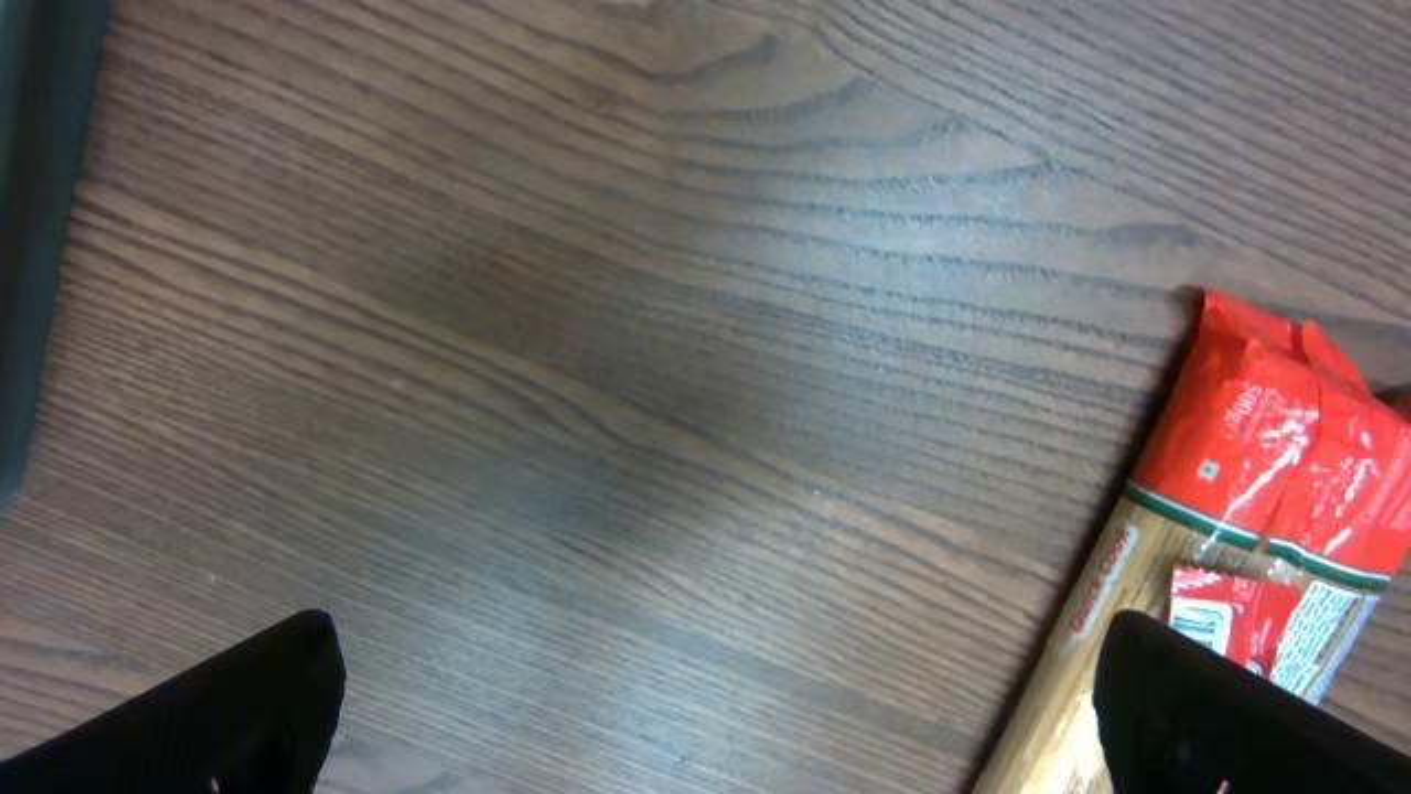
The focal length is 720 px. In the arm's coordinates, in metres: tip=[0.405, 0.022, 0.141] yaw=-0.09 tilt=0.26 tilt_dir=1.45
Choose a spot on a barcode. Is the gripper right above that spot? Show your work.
Barcode: pixel (1198, 616)
Going straight down, the gripper lands at: (702, 415)
Offset right in the picture: about 0.148 m
Offset up in the picture: about -0.053 m
Picture right, in the arm's axes = (cos(yaw), sin(yaw)) = (cos(-0.09), sin(-0.09)) = (0.996, -0.090)
Picture up, in the arm's axes = (-sin(yaw), cos(yaw)) = (0.090, 0.996)
Move = offset right * picture right + offset up * picture up = 0.148 * (0.996, -0.090) + (-0.053) * (0.090, 0.996) = (0.143, -0.066) m
Target = tip + move = (0.405, 0.022) + (0.143, -0.066) = (0.548, -0.044) m
Length of the move = sqrt(0.143^2 + (-0.066)^2) = 0.157 m
Lined up (within 0.02 m)? 0.157 >= 0.02, so no
